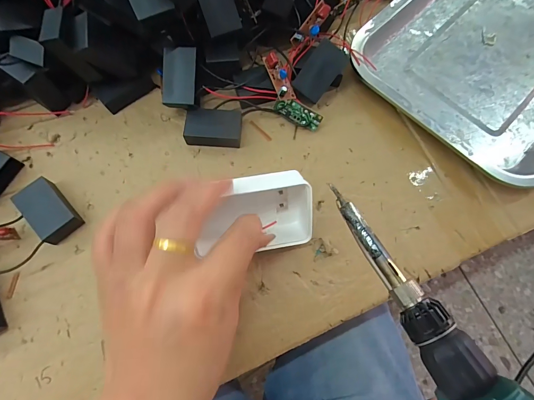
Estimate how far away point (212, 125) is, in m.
0.27
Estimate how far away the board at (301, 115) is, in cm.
27.8
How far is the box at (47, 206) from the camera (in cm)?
24.5
